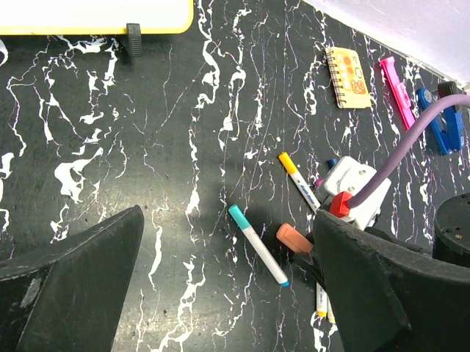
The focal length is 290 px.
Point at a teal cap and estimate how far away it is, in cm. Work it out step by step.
Position in the image: (233, 210)
Edges: (231, 206), (246, 228)
Size in the image = √((246 - 231)² + (228 - 206)²) = 27 px
Physical size ≈ 3.2 cm
Depth = focal length · physical size / size in the image = 290 · 3.2 / 27 = 34.4 cm
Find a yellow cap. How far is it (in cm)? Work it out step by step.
Position in the image: (284, 158)
Edges: (281, 154), (293, 172)
Size in the image = √((293 - 281)² + (172 - 154)²) = 22 px
Physical size ≈ 3.0 cm
Depth = focal length · physical size / size in the image = 290 · 3.0 / 22 = 39.5 cm
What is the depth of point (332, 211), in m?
0.221
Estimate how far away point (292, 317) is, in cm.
36.4
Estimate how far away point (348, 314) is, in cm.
10.3
